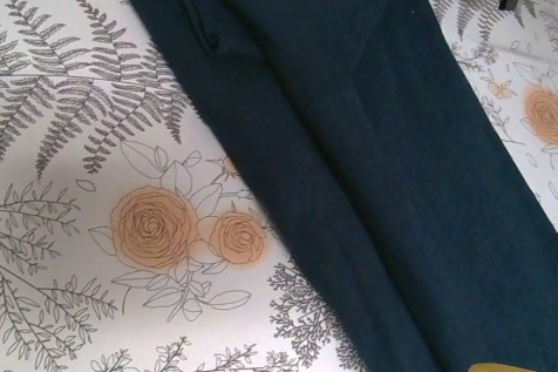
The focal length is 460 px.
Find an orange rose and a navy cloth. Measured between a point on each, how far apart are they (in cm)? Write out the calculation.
Orange rose: at (155, 221), depth ≈ 21.2 cm
Navy cloth: at (306, 47), depth ≈ 23.9 cm
Difference across the image ≈ 11.8 cm
Depth difference = 23.9 − 21.2 = 2.7 cm
Distance = √(difference across the image² + depth difference²) = √(11.8² + 2.7²) = 12.1 cm
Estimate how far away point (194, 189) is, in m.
0.222
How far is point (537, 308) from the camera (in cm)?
25.6
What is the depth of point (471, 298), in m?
0.247
